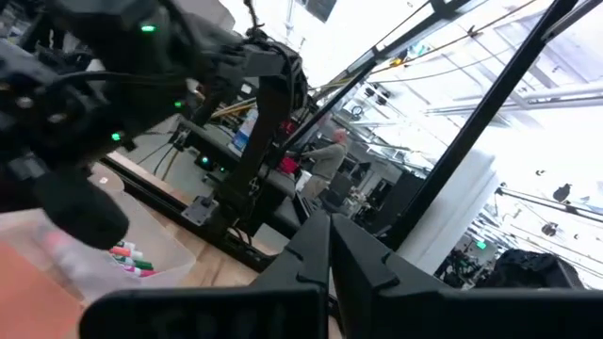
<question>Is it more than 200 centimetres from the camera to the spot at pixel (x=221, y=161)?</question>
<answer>no</answer>
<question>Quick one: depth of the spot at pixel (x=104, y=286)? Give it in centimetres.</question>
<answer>35.7 centimetres</answer>
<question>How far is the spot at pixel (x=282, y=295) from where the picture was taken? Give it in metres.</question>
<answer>0.036 metres</answer>
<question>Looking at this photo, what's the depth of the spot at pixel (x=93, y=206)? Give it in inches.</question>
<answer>7.5 inches</answer>
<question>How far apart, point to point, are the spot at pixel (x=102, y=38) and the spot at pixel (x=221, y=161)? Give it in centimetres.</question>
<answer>81.9 centimetres</answer>
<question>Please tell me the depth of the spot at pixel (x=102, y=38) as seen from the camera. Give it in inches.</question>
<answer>7.7 inches</answer>
